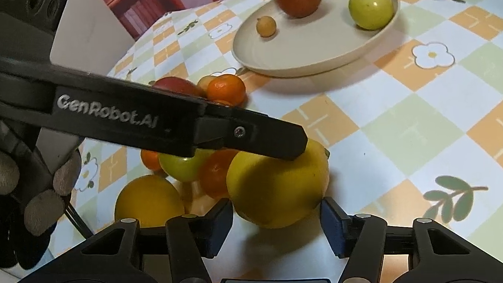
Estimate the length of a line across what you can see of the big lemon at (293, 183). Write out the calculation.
Physical span: about 5.1 cm
Endpoints: (229, 195), (329, 177)
Apparent span = sqrt((329 - 229)^2 + (195 - 177)^2) = 102 px
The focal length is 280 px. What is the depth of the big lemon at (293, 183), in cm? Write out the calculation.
Depth = focal length * physical span / apparent span = 280 * 5.1 / 102 = 14.0 cm
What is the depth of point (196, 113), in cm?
8.9
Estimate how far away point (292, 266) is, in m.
0.159
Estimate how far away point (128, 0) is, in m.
0.742
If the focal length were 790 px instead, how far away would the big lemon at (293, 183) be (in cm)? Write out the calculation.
Depth = focal length * physical span / apparent span = 790 * 5.1 / 102 = 39.5 cm
